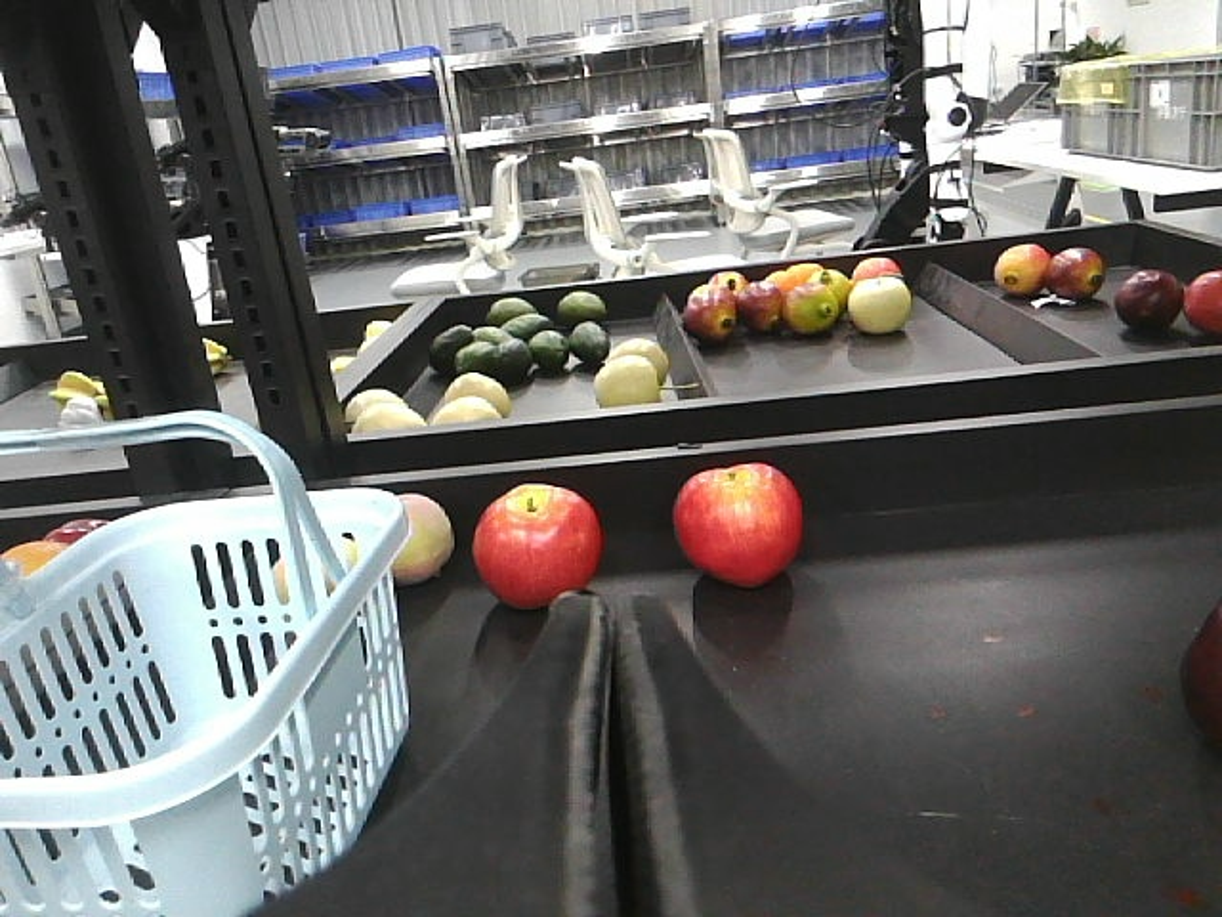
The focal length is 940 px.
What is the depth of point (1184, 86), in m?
1.947
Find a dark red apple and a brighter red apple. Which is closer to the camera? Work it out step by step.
Dark red apple: at (1148, 300), depth ≈ 113.9 cm
Brighter red apple: at (739, 511), depth ≈ 68.1 cm
Comparison: 68.1 < 113.9
Answer: brighter red apple
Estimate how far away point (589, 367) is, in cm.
134.5
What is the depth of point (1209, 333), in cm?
112.8
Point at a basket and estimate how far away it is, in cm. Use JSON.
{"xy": [125, 820], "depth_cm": 33.8}
